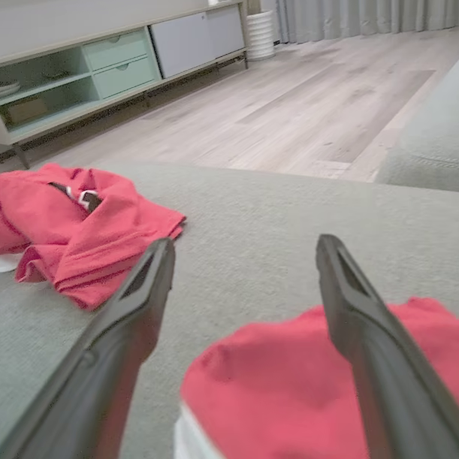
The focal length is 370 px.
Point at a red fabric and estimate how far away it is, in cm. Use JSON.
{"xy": [84, 246], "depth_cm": 27.1}
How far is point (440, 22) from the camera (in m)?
2.904
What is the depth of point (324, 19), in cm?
338.8
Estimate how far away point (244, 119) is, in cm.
184.4
